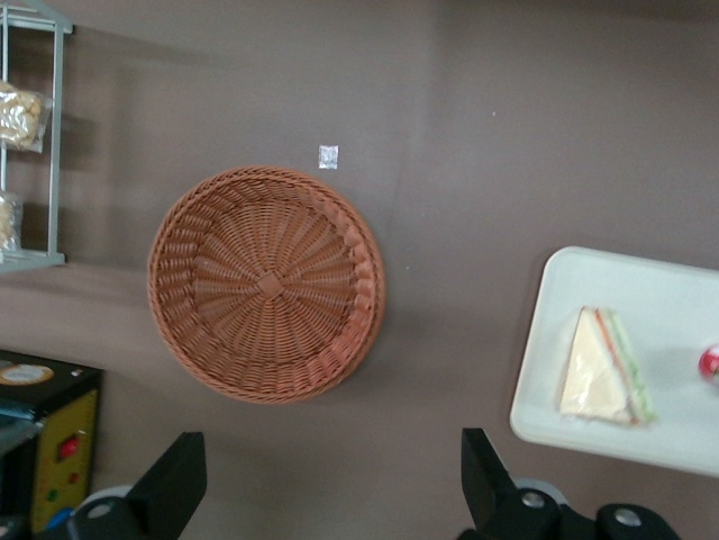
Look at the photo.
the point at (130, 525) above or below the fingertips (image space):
below
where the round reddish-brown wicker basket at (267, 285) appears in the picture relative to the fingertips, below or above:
above
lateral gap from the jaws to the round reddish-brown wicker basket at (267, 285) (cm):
left 11
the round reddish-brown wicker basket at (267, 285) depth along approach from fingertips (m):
0.41
